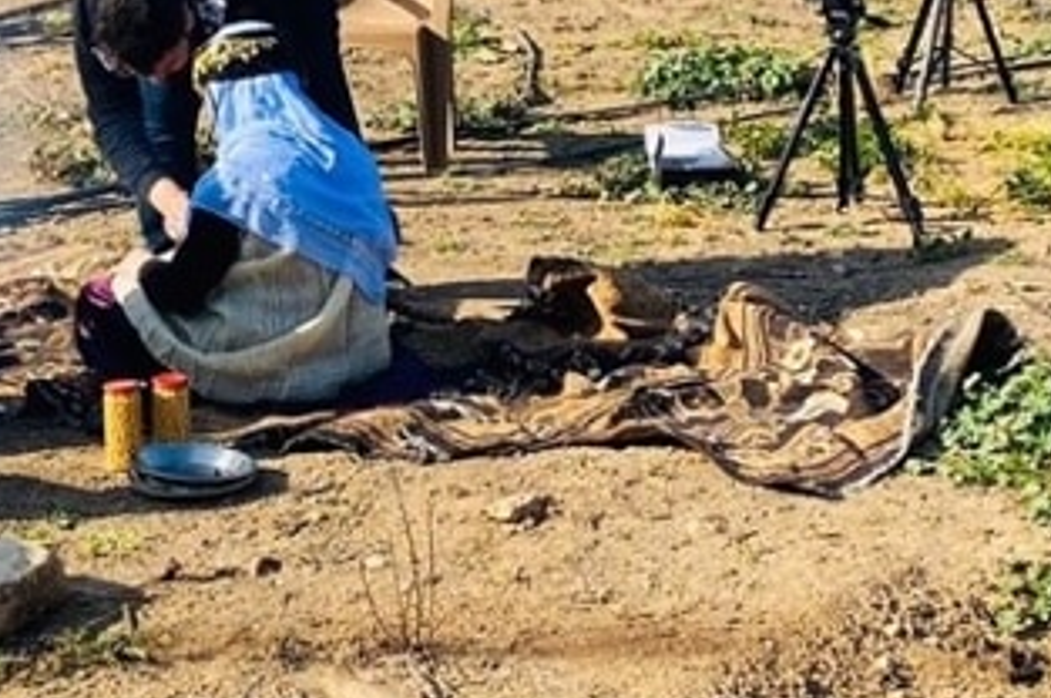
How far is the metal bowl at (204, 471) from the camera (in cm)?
550.8
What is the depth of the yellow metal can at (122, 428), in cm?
566.0
